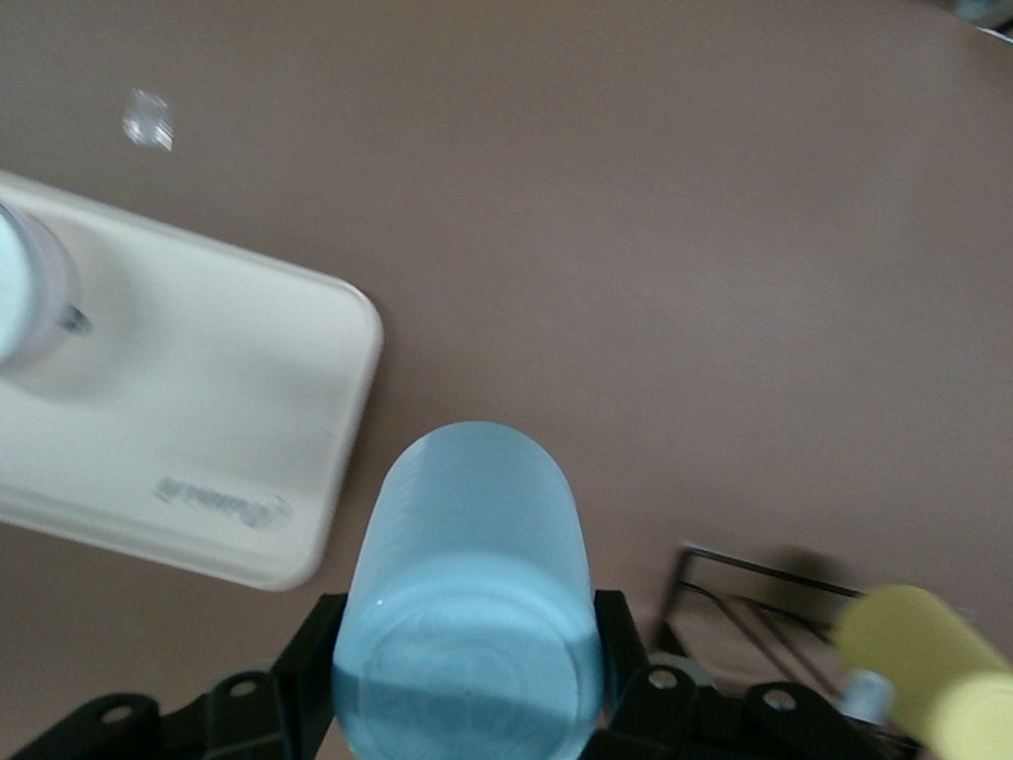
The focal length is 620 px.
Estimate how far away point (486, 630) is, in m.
0.12
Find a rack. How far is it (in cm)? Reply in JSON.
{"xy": [760, 594], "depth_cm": 45.8}
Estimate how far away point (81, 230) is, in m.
0.40
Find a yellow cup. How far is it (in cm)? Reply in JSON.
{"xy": [931, 668], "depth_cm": 32.9}
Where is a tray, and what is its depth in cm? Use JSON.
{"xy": [190, 428], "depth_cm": 41.5}
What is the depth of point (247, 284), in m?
0.41
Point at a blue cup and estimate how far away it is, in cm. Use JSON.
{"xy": [467, 588], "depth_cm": 11.8}
